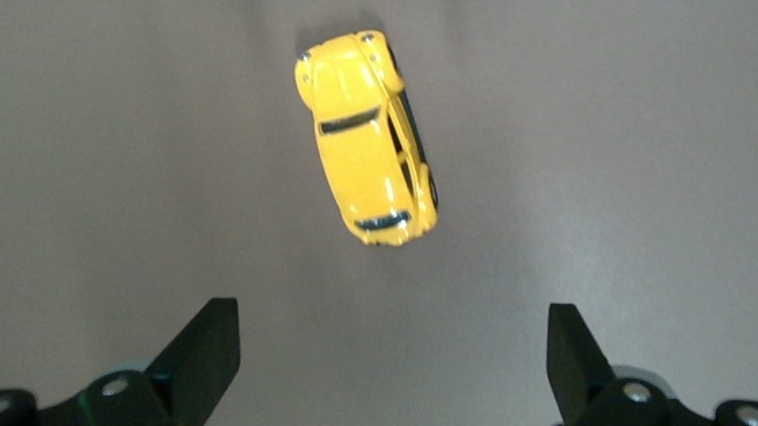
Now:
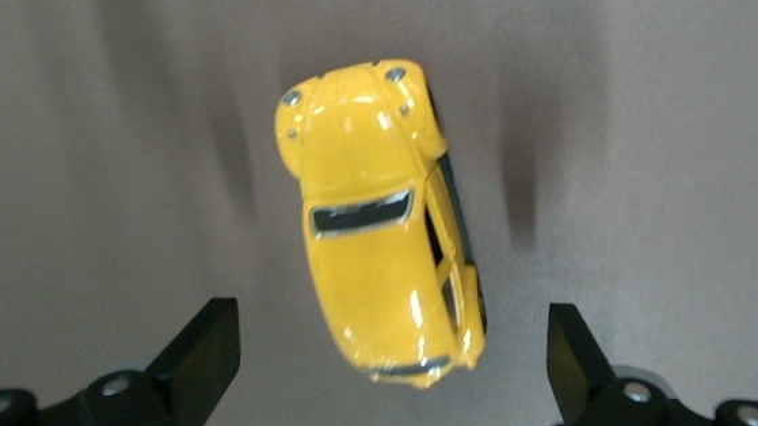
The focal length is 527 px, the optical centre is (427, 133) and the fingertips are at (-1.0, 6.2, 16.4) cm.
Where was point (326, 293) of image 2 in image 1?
[330, 170]
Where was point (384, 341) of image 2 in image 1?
[368, 198]
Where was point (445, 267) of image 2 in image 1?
[403, 155]
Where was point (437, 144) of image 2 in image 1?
[396, 82]
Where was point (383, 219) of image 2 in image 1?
[362, 122]
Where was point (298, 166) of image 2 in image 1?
[310, 97]
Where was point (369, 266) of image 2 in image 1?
[356, 151]
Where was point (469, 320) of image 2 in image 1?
[424, 197]
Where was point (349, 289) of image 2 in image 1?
[344, 166]
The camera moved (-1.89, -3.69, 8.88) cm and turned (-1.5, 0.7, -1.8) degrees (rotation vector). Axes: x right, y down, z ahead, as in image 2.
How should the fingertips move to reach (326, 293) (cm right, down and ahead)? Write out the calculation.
In image 1: (330, 170)
Lens distortion: small
With the camera's turn undone = (330, 170) rotated by (1.5, -0.7, 1.8) degrees = (323, 153)
Parallax in y = 153 - 293 = -140 px
Pixels from centre = 153 - 133 = 20 px
Depth = (focal length · move down - pixels from centre · move ahead) / parallax = (527 · (-3.69) - 20 · 8.88) / (-140) = (-1944.63 - 177.6) / (-140) = -2122.23 / (-140) = 15.2 cm
Right of the camera = (x - centre x) · depth / focal length = (326 - 427) · 15.2 / 527 = -2.9 cm
Down from the camera = (y - centre y) · depth / focal length = (293 - 133) · 15.2 / 527 = 4.6 cm
Offset = (right, down, depth) - fingertips = (-2.9, 4.6, 15.2) - (-1.0, 6.2, 16.4) = (-1.9, -1.6, -1.2) cm
If I closed now, would that point be between the fingertips? maybe
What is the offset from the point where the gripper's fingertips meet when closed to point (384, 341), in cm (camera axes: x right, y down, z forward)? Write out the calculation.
In image 1: (368, 198)
Lens distortion: small
With the camera's turn undone = (368, 198) rotated by (1.5, -0.7, 1.8) degrees = (360, 182)
Parallax in y = 182 - 341 = -159 px
Pixels from centre = 182 - 133 = 49 px
Depth = (focal length · move down - pixels from centre · move ahead) / parallax = (527 · (-3.69) - 49 · 8.88) / (-159) = (-1944.63 - 435.12) / (-159) = -2379.75 / (-159) = 15.0 cm
Right of the camera = (x - centre x) · depth / focal length = (384 - 427) · 15.0 / 527 = -1.2 cm
Down from the camera = (y - centre y) · depth / focal length = (341 - 133) · 15.0 / 527 = 5.9 cm
Offset = (right, down, depth) - fingertips = (-1.2, 5.9, 15.0) - (-1.0, 6.2, 16.4) = (-0.2, -0.3, -1.4) cm
If I closed now, would that point be between the fingertips? yes
